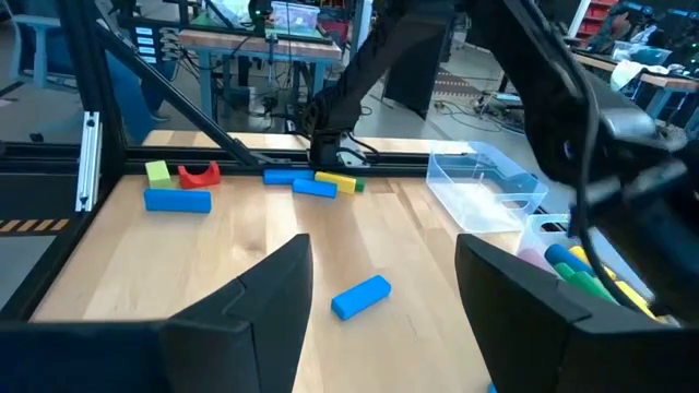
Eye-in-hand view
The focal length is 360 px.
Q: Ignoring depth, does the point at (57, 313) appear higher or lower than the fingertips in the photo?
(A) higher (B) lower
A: B
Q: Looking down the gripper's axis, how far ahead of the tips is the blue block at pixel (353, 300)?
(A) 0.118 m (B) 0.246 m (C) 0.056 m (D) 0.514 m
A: B
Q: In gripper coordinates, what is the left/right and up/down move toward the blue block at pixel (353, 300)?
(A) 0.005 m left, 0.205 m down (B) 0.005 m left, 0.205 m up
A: A
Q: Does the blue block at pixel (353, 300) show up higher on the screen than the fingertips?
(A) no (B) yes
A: A
